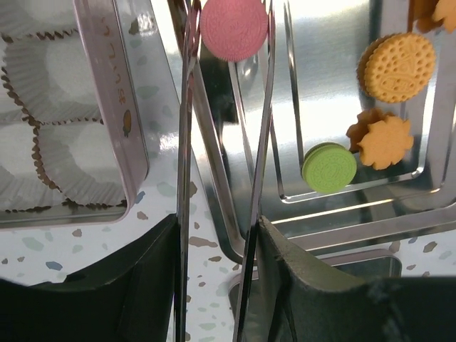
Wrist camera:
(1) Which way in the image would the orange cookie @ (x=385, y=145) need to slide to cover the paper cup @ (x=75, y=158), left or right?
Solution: Left.
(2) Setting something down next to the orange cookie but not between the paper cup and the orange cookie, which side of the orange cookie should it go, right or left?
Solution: Right.
